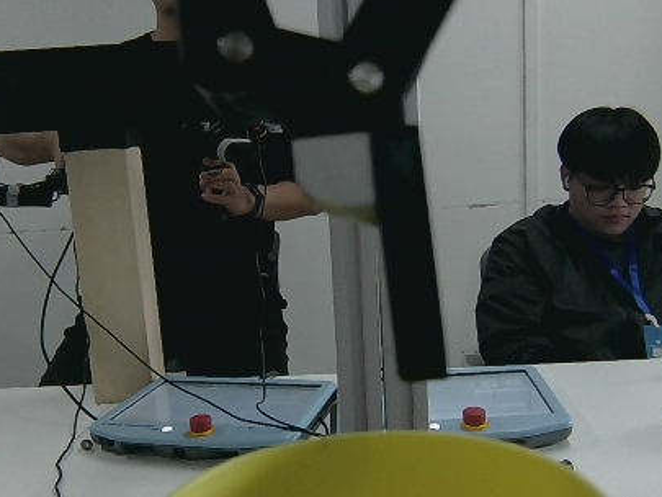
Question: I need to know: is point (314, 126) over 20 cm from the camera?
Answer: nope

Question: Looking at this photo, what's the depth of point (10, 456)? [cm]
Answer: 101.4 cm.

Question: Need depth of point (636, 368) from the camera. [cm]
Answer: Its depth is about 120.5 cm.

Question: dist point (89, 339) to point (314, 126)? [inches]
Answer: I'd say 42.6 in.

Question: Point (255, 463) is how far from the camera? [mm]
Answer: Its depth is about 140 mm.

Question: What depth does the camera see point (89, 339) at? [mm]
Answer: Close to 1174 mm.

